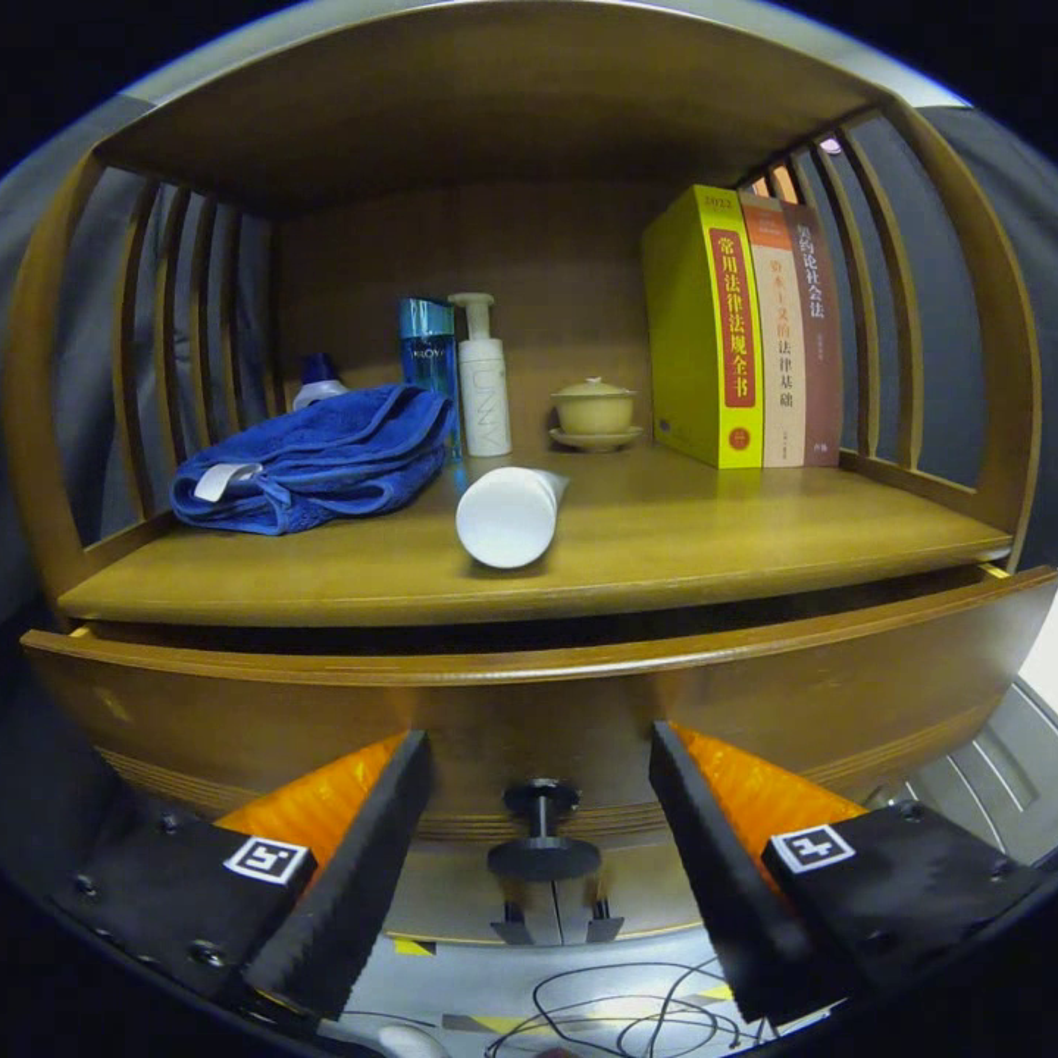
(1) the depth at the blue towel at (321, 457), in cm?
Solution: 27.7 cm.
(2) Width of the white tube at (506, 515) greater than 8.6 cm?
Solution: No.
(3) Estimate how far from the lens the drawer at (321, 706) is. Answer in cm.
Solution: 13.6 cm.
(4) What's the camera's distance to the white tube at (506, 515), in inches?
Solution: 7.3 in.
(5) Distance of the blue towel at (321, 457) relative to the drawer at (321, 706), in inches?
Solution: 7.9 in.
